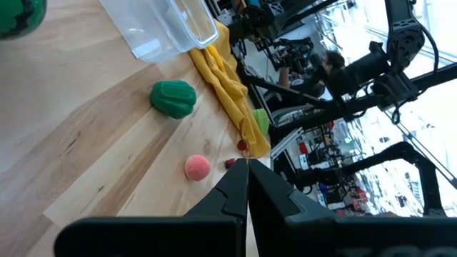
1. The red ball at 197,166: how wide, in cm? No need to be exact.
3 cm
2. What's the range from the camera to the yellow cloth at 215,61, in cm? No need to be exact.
50 cm
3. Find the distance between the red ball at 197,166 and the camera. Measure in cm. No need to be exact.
30 cm
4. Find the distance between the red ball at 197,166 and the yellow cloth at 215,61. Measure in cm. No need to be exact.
28 cm
